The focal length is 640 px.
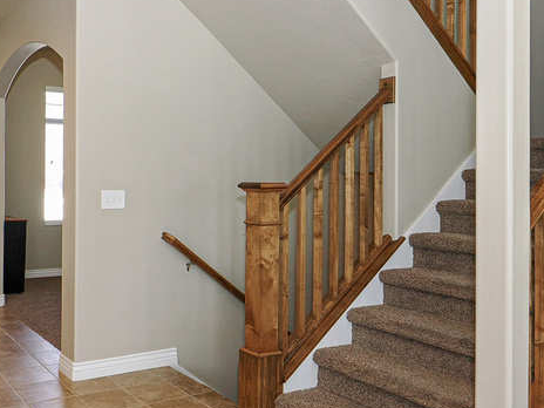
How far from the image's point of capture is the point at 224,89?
14.5ft

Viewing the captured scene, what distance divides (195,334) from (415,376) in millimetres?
1781

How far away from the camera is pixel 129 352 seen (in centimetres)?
404

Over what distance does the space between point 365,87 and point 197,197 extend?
128cm

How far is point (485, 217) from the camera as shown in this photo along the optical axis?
2.26 m

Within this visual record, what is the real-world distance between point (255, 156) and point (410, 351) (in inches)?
74.4

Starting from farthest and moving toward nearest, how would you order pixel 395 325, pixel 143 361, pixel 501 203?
pixel 143 361
pixel 395 325
pixel 501 203

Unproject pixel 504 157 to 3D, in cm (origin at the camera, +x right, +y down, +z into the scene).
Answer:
(72, -15, 219)

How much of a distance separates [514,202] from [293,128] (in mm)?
2763

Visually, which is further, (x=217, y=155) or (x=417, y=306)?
(x=217, y=155)

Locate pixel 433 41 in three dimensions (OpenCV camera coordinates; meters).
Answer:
(0.92, -0.97, 3.99)

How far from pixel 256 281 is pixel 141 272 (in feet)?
3.77

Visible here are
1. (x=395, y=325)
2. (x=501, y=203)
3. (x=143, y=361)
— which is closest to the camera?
(x=501, y=203)

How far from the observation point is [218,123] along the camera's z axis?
440cm

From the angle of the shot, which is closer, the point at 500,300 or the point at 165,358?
the point at 500,300

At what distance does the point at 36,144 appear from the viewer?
7598mm

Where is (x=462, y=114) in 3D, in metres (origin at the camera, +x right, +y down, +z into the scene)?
(1.13, -0.56, 4.19)

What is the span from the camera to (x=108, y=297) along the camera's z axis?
3.91 meters

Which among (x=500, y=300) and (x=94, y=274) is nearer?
(x=500, y=300)

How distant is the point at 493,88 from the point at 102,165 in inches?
93.5

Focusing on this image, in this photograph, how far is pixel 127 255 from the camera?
13.1ft

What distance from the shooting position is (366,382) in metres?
3.14

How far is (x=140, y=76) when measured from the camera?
13.1 feet
